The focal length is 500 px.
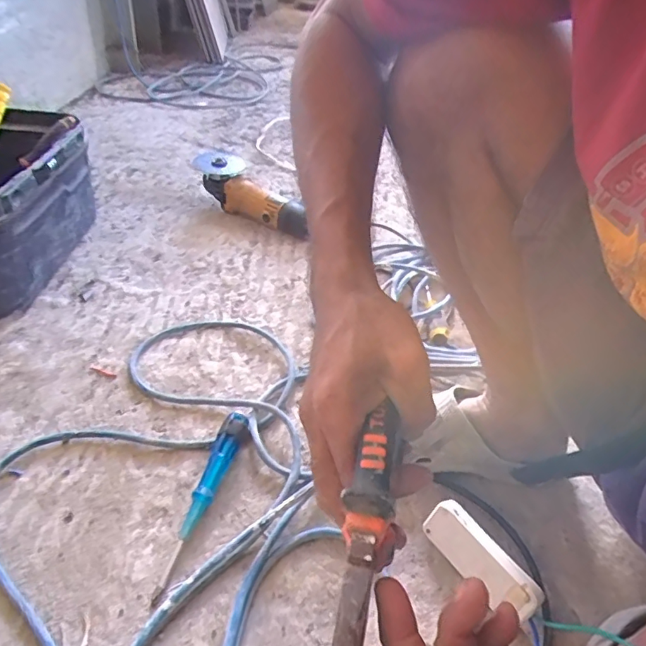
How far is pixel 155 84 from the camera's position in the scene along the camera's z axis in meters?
1.38

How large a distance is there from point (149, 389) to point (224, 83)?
1.16m

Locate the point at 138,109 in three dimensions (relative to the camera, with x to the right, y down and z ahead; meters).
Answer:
(-0.464, -0.538, 1.259)

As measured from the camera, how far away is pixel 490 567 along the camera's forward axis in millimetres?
461

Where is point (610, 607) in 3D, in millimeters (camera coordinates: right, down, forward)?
(259, 257, 452)

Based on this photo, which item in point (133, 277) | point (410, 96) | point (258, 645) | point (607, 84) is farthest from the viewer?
point (133, 277)

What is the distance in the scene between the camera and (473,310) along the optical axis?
17.31 inches

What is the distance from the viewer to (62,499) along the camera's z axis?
500 millimetres

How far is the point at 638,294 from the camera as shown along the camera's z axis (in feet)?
0.94

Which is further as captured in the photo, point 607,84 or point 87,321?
point 87,321

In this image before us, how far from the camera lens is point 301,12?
2.27 m

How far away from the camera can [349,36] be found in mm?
353

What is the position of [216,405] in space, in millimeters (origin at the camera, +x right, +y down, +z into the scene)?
(-128, 99, 600)

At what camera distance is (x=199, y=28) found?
58.91 inches

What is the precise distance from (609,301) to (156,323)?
0.57 m

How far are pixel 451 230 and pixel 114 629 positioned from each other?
0.43m

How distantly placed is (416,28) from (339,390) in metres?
0.22

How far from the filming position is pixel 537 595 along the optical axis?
1.380 ft

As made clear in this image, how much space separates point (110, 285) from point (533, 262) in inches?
24.52

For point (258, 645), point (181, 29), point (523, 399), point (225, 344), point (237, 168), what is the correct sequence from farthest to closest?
point (181, 29), point (237, 168), point (225, 344), point (523, 399), point (258, 645)

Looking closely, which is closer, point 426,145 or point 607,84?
point 607,84

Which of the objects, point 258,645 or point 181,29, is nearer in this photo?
point 258,645

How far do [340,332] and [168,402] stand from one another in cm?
38.3
